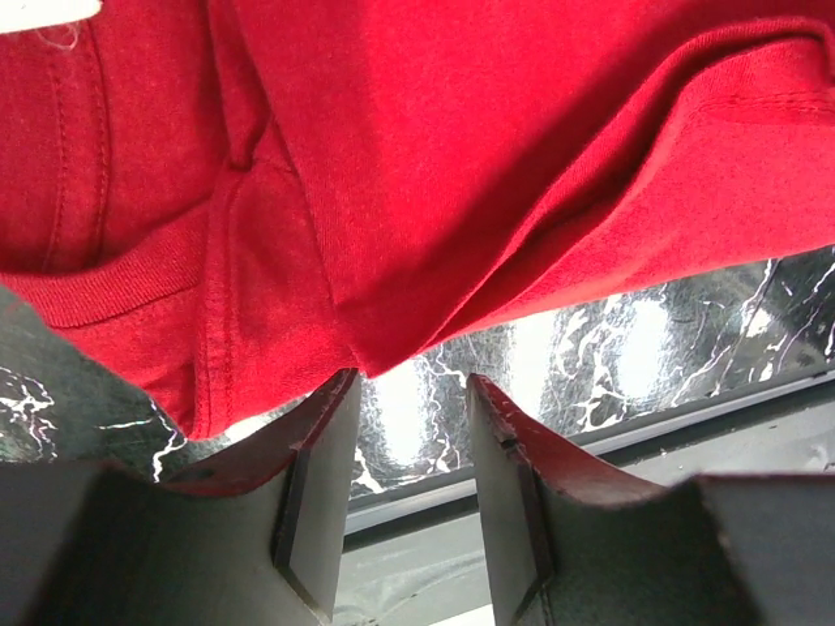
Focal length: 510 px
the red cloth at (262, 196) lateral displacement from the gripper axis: Left 4 cm
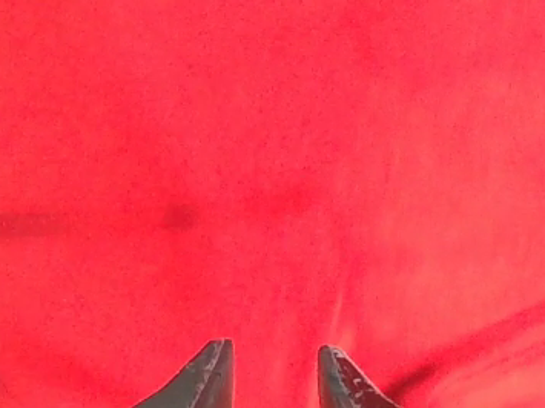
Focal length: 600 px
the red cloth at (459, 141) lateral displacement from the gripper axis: Right 7 cm
